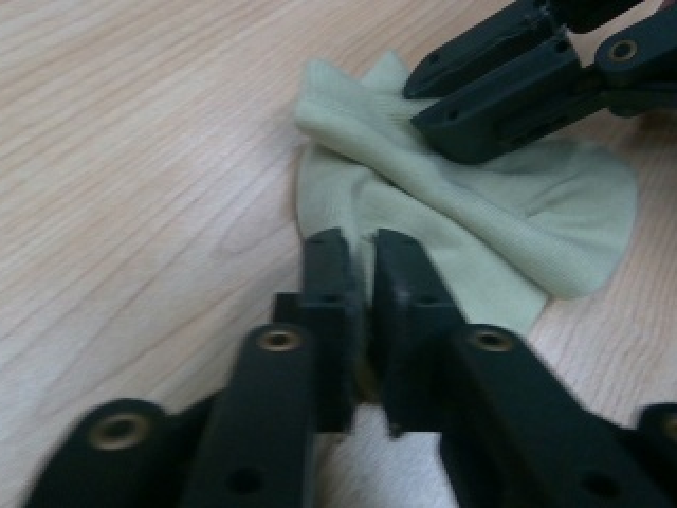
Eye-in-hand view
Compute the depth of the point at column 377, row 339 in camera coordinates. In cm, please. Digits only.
8.6
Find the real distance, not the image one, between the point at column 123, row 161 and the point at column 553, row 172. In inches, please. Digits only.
4.8
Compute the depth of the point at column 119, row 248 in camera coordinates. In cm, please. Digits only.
10.7
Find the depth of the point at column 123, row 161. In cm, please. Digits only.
11.8
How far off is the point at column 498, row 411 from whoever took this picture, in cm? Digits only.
5.6
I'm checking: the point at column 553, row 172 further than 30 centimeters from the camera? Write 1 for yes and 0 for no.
0
